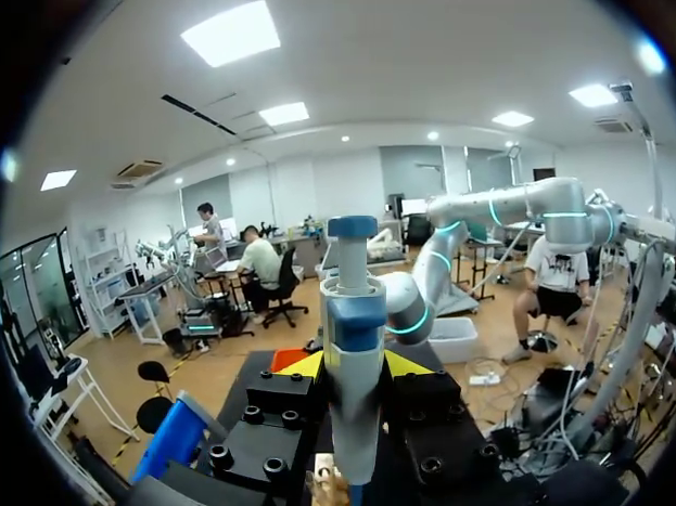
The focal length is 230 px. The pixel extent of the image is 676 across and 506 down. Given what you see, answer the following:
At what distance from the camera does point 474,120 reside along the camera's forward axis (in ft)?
10.31

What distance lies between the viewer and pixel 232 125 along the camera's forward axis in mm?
2622

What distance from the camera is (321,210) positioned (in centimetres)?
534.4

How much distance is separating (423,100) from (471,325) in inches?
115.11

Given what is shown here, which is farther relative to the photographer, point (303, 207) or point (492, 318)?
point (303, 207)

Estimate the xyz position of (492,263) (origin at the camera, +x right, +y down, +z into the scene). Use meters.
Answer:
(2.703, 0.158, 3.408)

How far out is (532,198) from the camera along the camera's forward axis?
15.57 inches

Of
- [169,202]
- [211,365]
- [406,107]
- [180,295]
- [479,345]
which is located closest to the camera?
[479,345]

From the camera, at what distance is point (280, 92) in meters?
2.06

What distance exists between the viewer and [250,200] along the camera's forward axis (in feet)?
17.25

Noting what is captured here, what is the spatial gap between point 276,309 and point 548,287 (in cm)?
283.7

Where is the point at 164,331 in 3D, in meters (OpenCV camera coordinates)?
(-2.611, 1.101, 2.564)

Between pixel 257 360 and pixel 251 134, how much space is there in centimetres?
360.1

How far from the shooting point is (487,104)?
2.32 metres

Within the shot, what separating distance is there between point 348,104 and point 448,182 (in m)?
3.67

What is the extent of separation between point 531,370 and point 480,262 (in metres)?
2.67

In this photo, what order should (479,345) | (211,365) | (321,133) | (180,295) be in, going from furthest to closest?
(180,295)
(321,133)
(211,365)
(479,345)

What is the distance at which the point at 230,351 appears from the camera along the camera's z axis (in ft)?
6.83

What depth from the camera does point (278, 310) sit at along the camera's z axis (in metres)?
2.72

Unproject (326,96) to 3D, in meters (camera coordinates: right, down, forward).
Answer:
(-0.177, -1.953, 2.394)

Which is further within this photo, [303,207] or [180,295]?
[303,207]

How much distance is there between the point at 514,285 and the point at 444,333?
1.79m

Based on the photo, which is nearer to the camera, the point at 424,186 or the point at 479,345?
the point at 479,345
